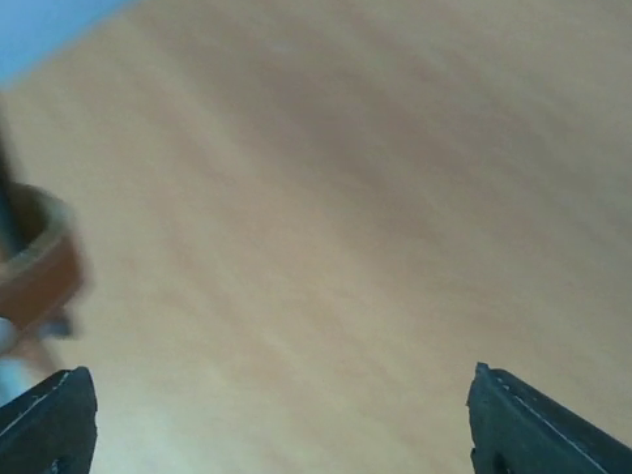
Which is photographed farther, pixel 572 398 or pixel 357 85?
pixel 357 85

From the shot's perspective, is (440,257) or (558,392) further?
(440,257)

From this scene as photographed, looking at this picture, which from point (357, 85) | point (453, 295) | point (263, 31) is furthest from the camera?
point (263, 31)

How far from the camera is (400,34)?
1.756ft

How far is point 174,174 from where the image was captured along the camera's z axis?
504mm

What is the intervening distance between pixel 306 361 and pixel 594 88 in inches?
14.23

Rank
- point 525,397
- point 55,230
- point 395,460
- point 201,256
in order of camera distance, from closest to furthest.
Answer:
1. point 525,397
2. point 55,230
3. point 395,460
4. point 201,256

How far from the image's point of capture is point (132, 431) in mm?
416

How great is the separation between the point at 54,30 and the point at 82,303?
1.329ft

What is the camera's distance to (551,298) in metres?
0.418

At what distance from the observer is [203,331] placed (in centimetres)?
44.1

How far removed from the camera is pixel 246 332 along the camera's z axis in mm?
436

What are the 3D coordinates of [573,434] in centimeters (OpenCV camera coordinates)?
(3.4, 2.6, 7.2)

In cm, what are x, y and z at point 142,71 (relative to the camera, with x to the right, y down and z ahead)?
(-19.6, -18.8, 56.2)

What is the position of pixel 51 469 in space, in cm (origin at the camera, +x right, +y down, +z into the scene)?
(-4.3, 3.8, 8.1)

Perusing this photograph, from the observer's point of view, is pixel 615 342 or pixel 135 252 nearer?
pixel 615 342

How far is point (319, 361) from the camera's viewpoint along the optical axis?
1.379 ft

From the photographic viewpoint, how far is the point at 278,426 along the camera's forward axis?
405 mm

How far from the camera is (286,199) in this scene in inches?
18.83

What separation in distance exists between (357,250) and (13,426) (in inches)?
15.35

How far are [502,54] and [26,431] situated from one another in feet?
1.753

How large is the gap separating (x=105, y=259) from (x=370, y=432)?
284 mm

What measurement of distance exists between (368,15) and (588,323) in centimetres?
37.0
